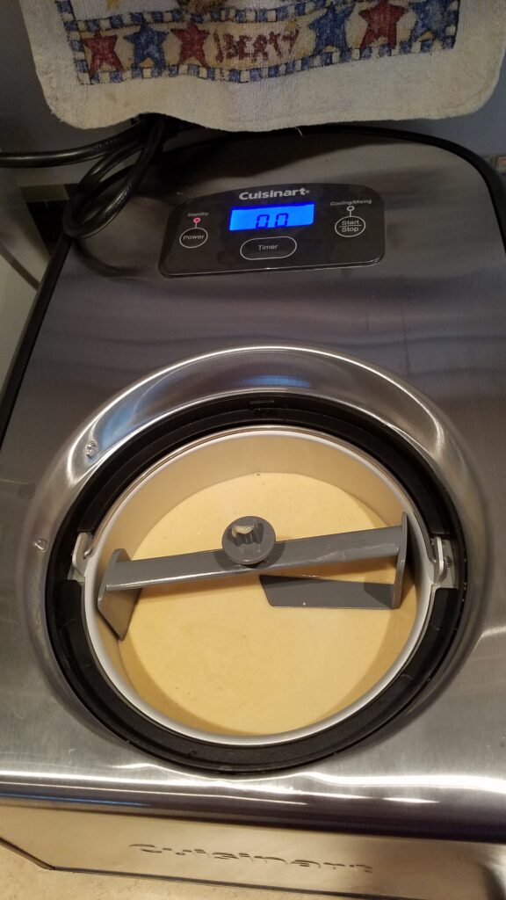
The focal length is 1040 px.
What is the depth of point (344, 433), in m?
0.57
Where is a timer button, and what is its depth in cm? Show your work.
Position in the image: (268, 248)
Endpoints: (241, 250), (296, 246)
Span in the image = sqrt((296 - 241)^2 + (250 - 246)^2) = 55 px
Real span ≈ 3.4 cm
Distance from the camera = focal length * real span / span in the image = 1040 * 3.4 / 55 = 64.3 cm
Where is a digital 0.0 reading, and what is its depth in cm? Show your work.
Position in the image: (271, 217)
Endpoints: (229, 221), (314, 213)
Span in the image = sqrt((314 - 229)^2 + (221 - 213)^2) = 85 px
Real span ≈ 5.3 cm
Distance from the camera = focal length * real span / span in the image = 1040 * 5.3 / 85 = 64.8 cm
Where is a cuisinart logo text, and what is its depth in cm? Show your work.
Position in the image: (274, 193)
Endpoints: (239, 196), (310, 191)
Span in the image = sqrt((310 - 239)^2 + (196 - 191)^2) = 71 px
Real span ≈ 4.5 cm
Distance from the camera = focal length * real span / span in the image = 1040 * 4.5 / 71 = 65.9 cm
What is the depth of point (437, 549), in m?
0.53
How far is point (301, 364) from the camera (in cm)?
59.1
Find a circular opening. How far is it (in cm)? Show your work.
Position in the image: (233, 617)
Endpoints: (139, 712), (376, 463)
Span in the image = sqrt((376 - 139)^2 + (712 - 463)^2) = 344 px
Real span ≈ 18.5 cm
Distance from the camera = focal length * real span / span in the image = 1040 * 18.5 / 344 = 55.9 cm
